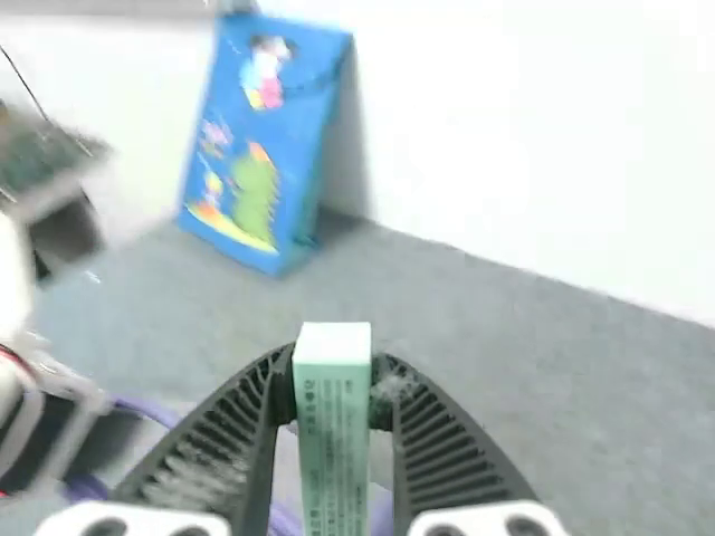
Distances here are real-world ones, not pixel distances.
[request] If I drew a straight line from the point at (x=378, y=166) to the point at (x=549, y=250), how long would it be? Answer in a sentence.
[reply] As the crow flies, the point at (x=378, y=166) to the point at (x=549, y=250) is 21.2 centimetres.
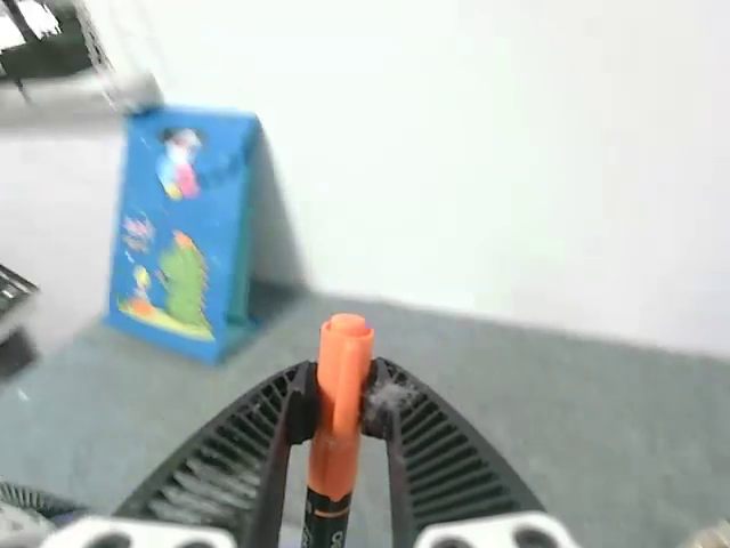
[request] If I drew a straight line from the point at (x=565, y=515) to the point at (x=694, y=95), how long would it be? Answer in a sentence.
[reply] As the crow flies, the point at (x=565, y=515) to the point at (x=694, y=95) is 30.9 centimetres.
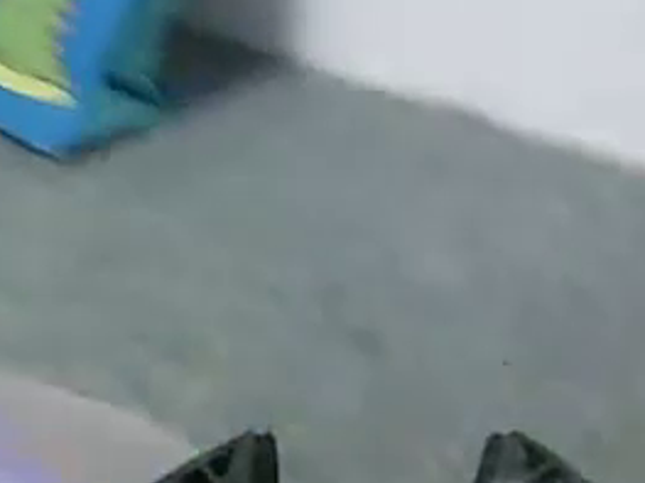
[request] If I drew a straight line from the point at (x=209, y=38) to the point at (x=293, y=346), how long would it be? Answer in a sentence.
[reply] As the crow flies, the point at (x=209, y=38) to the point at (x=293, y=346) is 28.0 centimetres.
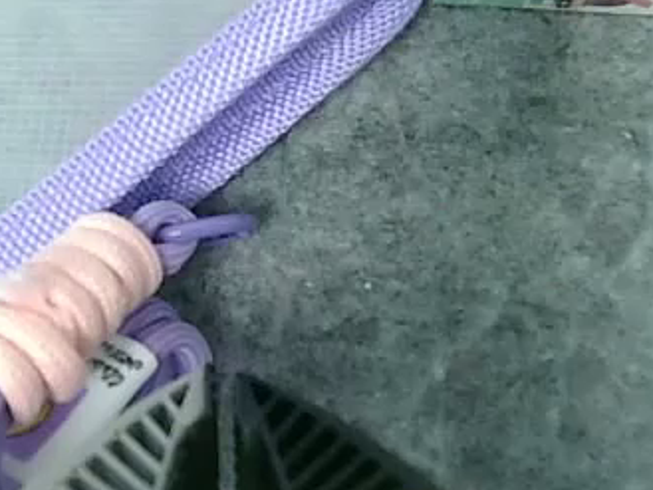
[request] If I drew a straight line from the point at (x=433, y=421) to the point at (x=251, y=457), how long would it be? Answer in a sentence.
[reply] As the crow flies, the point at (x=433, y=421) to the point at (x=251, y=457) is 4.5 centimetres.
